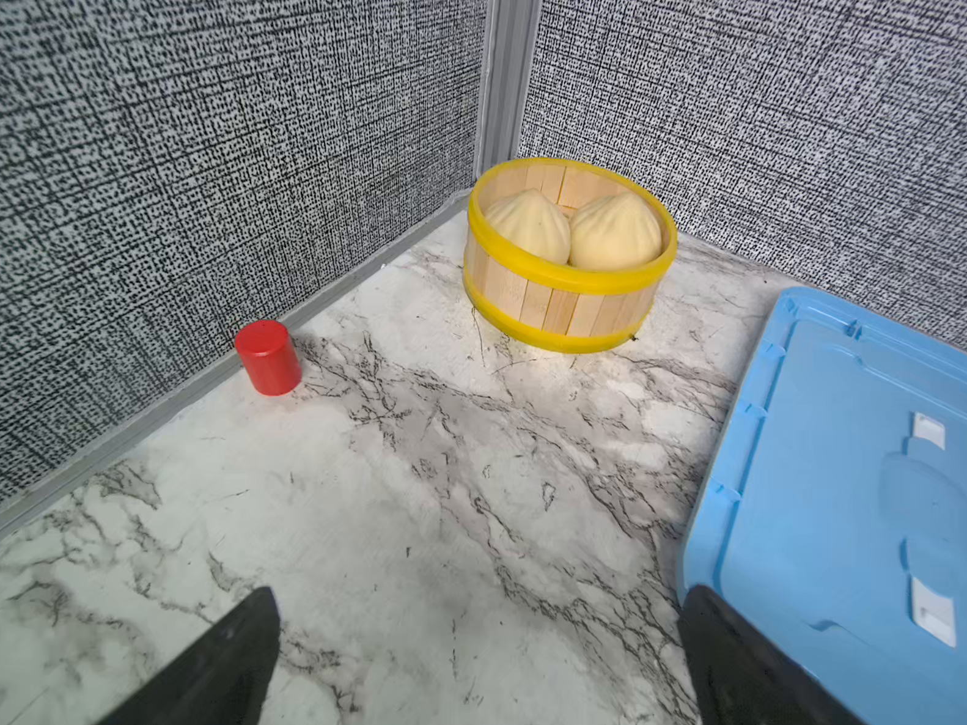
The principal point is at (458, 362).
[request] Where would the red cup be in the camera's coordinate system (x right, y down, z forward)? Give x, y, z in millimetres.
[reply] [-122, -10, 239]
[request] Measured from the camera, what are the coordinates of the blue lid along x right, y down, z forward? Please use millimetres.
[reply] [252, 76, 251]
